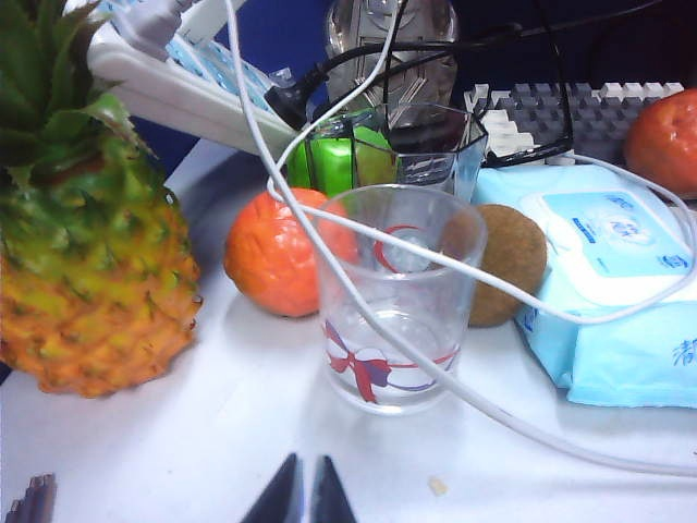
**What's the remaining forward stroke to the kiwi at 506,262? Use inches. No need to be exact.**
Roughly 7 inches.

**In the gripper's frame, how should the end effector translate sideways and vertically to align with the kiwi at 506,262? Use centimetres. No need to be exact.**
Right: 9 centimetres / down: 5 centimetres.

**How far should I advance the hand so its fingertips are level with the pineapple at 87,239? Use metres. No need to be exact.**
Roughly 0.12 metres.

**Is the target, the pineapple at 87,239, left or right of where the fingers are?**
Left.

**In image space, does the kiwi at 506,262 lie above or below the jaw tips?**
Above.

